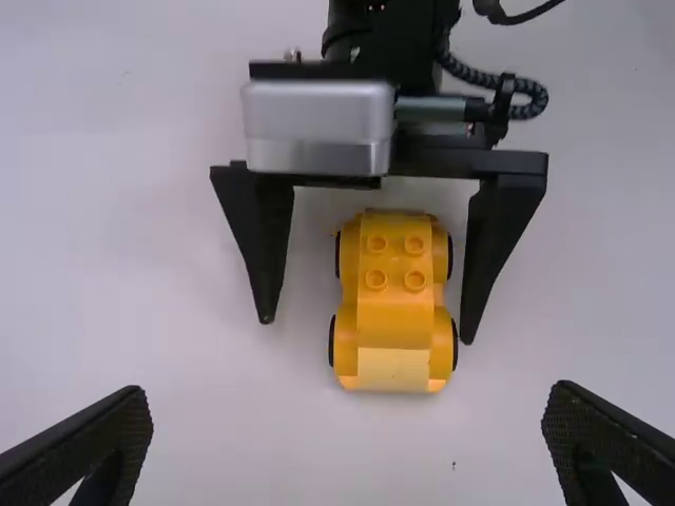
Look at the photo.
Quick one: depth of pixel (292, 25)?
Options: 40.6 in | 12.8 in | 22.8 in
12.8 in
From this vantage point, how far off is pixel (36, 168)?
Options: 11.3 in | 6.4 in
11.3 in
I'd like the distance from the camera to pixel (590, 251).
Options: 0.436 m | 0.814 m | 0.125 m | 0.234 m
0.234 m
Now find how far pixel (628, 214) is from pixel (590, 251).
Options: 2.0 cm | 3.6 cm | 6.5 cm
3.6 cm
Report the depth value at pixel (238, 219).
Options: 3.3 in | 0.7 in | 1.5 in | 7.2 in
7.2 in
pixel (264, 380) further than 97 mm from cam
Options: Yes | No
Yes
